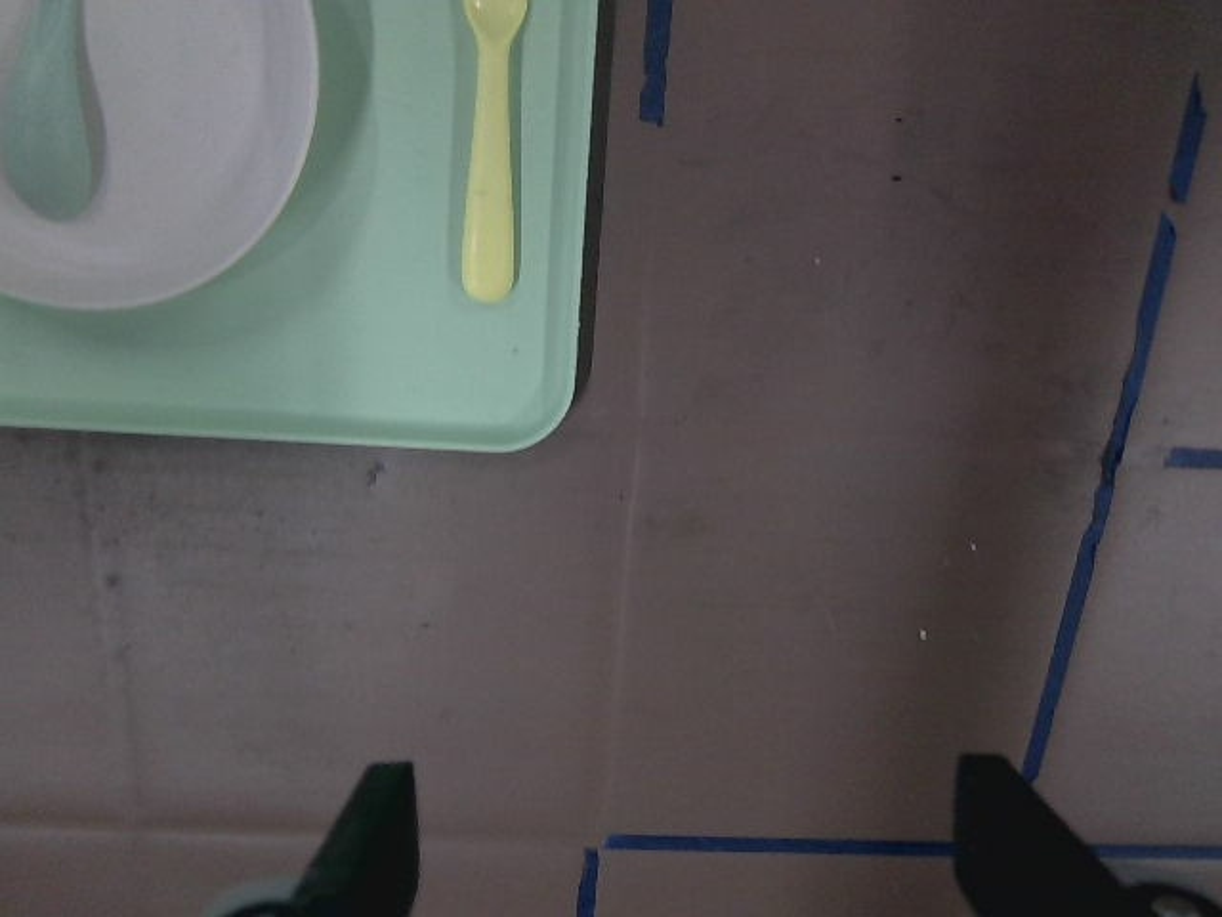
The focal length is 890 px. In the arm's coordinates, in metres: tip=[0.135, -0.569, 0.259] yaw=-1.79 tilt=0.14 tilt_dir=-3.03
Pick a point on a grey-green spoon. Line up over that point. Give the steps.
Grey-green spoon: at (44, 125)
Spot straight below the gripper: (614, 444)
Gap right in the image ≈ -0.229 m
Gap up in the image ≈ 0.145 m
Image right, in the arm's axes = (cos(yaw), sin(yaw)) = (cos(-1.79), sin(-1.79)) = (-0.217, -0.976)
Image up, in the arm's axes = (-sin(yaw), cos(yaw)) = (0.976, -0.217)
Move = gap right × image right + gap up × image up = -0.229 × (-0.217, -0.976) + 0.145 × (0.976, -0.217) = (0.191, 0.192) m
Goal = tip + move = (0.135, -0.569) + (0.191, 0.192) = (0.326, -0.377) m
Distance to move = √(0.191² + 0.192²) = 0.271 m
Lined up already (within 0.02 m)? 0.271 ≥ 0.02, so no
